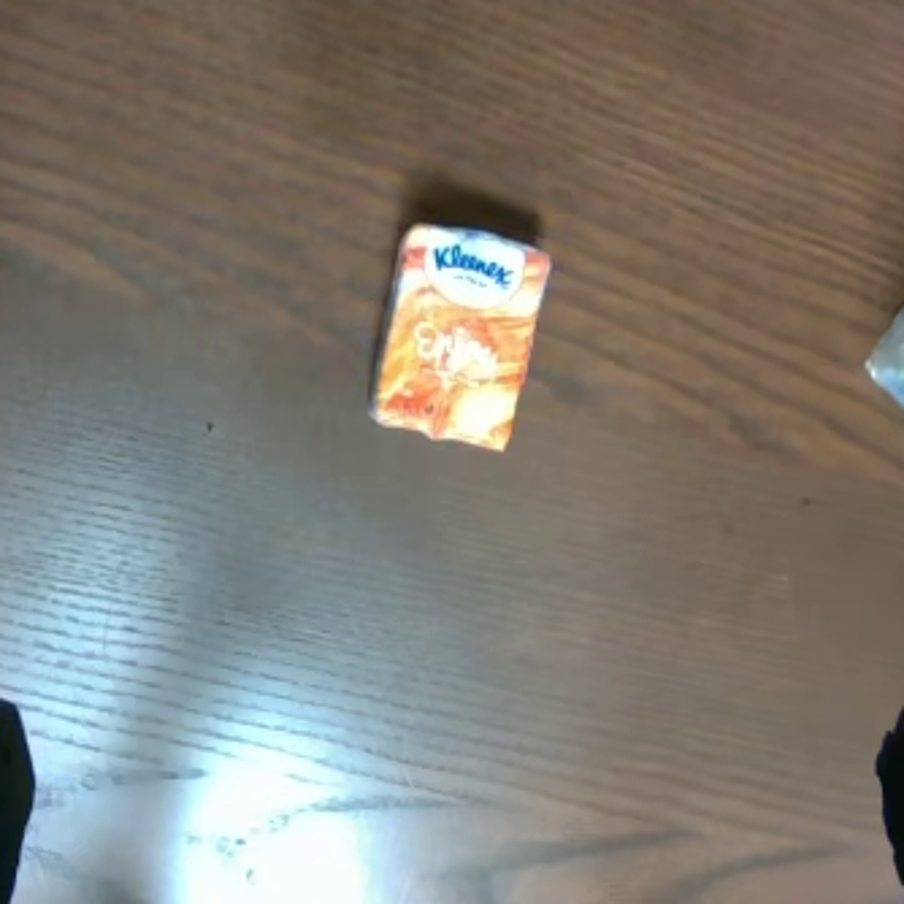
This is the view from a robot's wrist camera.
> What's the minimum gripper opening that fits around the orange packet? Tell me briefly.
Just about 5.3 centimetres.
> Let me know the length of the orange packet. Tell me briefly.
About 7.5 centimetres.
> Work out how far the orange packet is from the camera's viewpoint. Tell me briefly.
Depth: 31.1 centimetres.
